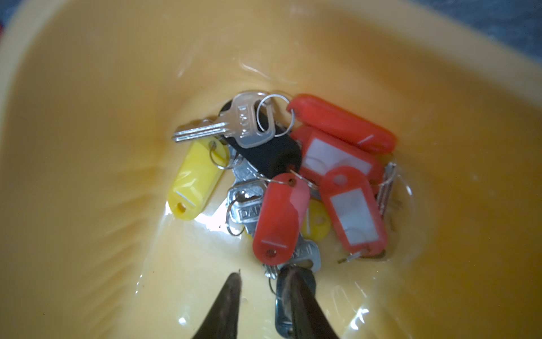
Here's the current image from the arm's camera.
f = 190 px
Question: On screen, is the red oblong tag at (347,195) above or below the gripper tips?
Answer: above

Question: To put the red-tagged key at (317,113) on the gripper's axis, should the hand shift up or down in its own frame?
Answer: up

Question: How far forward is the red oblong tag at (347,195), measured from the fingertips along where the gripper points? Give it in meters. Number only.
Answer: 0.013

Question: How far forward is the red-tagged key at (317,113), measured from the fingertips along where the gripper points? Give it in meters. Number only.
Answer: 0.030

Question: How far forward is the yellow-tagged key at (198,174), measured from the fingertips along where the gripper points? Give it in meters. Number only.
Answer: 0.026

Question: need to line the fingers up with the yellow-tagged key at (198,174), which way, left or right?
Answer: left

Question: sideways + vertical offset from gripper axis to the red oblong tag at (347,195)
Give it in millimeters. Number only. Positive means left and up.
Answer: -38, 37

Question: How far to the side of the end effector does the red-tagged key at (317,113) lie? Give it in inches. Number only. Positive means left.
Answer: -0.9

